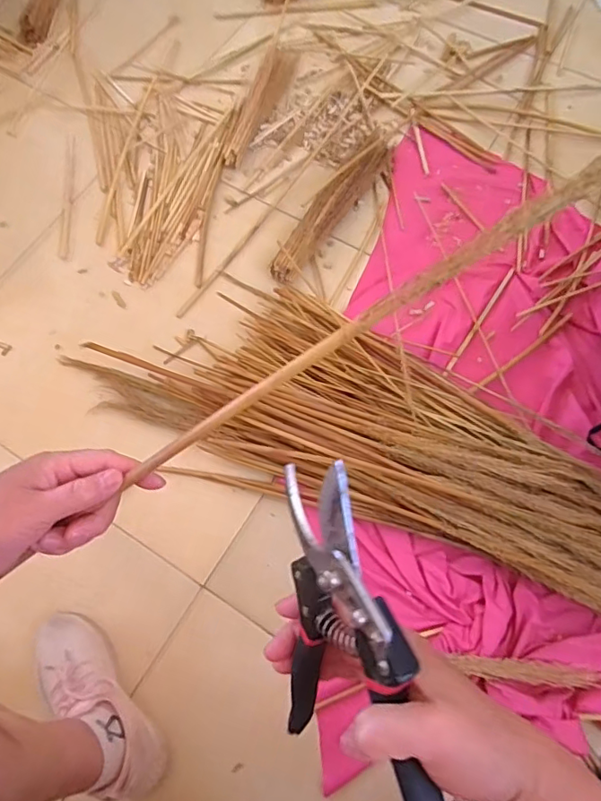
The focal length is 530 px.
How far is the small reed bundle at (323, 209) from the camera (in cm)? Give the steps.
Endpoints: (385, 140), (272, 276)
True size ≈ 30.8 cm
Size in the image = √((385 - 272)² + (276 - 140)²) = 177 px
Distance from the camera = focal length · true size / size in the image = 530 · 30.8 / 177 = 92.2 cm
